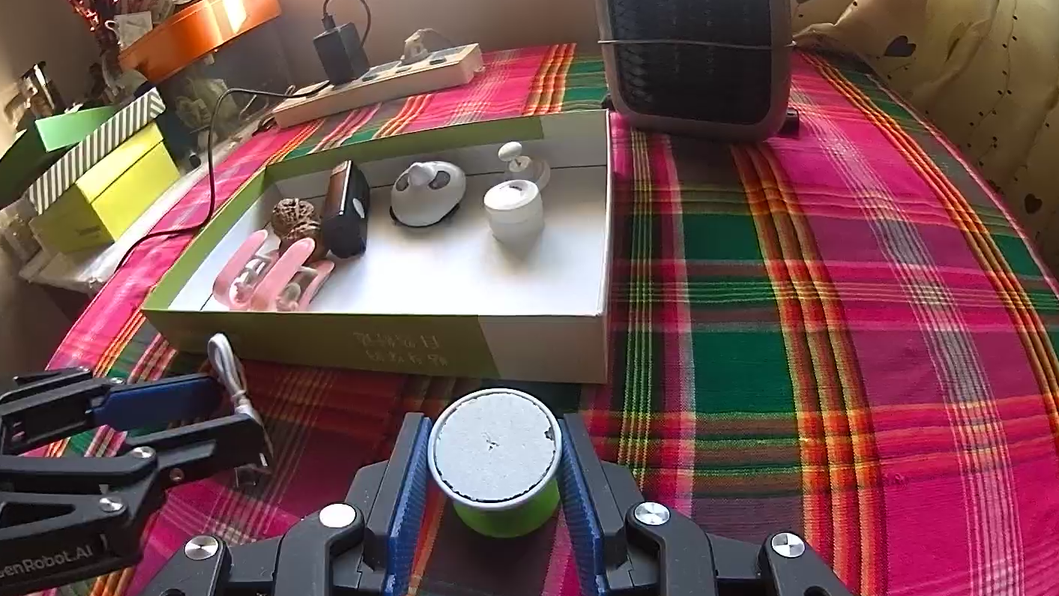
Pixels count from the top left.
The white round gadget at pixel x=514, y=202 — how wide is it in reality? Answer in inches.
1.0 inches.
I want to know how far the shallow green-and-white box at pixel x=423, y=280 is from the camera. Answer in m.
0.213 metres.
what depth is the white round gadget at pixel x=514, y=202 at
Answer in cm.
20.7 centimetres.
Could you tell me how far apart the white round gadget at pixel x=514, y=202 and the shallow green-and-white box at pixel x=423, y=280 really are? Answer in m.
0.055 metres.
